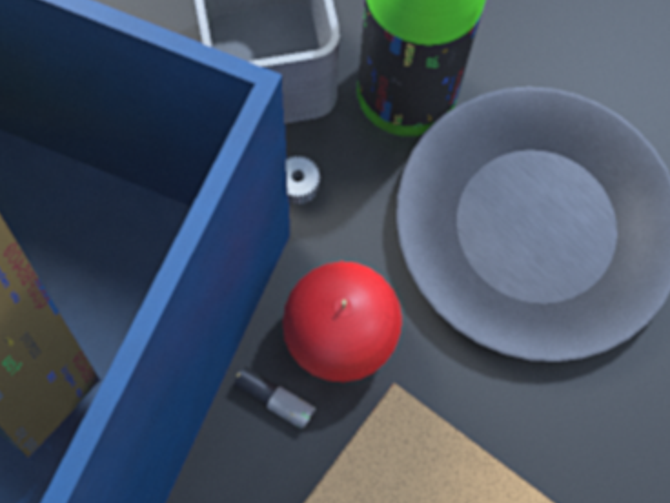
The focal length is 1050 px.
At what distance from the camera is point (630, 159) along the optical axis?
69.1 centimetres

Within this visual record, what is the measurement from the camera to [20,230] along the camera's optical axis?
0.68 metres

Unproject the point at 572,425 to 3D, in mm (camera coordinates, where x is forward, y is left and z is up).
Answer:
(649, -148, -108)

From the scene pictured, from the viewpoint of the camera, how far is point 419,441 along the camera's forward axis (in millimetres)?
606

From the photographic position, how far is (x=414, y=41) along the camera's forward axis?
1.929 feet

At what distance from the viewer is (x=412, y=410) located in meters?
0.61

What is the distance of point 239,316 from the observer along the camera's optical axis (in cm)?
62.1

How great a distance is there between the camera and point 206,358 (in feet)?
1.88

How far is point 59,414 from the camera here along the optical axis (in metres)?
0.57

